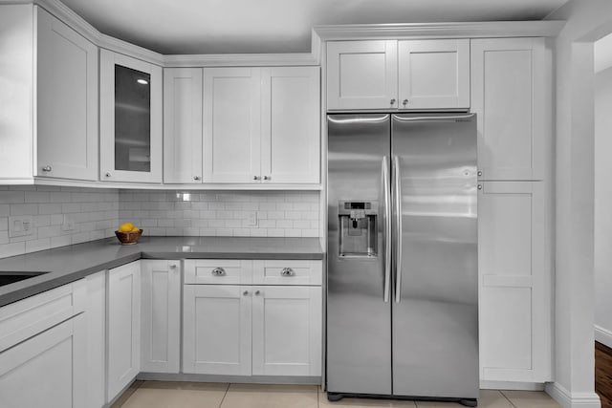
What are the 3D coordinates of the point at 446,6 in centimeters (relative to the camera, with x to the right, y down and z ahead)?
(88, -124, 225)

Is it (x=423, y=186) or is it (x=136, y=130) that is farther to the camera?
(x=136, y=130)

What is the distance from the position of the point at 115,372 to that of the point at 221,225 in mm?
1339

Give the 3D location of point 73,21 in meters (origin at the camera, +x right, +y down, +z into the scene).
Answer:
(-1.34, -1.05, 2.05)

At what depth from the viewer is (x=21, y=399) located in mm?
1426

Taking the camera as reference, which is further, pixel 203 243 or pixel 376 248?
pixel 203 243

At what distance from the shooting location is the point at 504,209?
2.32 meters

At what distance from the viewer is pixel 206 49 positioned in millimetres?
2920

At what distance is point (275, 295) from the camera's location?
234 centimetres

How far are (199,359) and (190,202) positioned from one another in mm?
1318

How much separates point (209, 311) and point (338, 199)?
44.5 inches

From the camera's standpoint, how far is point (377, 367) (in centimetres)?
221

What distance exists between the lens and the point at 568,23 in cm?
222

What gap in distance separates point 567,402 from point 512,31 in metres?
2.35

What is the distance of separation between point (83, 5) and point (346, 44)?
5.49ft

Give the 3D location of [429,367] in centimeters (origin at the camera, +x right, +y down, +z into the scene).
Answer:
(76, 101, 220)

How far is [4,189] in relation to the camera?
207 centimetres

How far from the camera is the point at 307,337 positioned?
2.35 meters

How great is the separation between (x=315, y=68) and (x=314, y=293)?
65.5 inches

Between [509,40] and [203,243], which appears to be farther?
[203,243]

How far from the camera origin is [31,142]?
5.86 feet
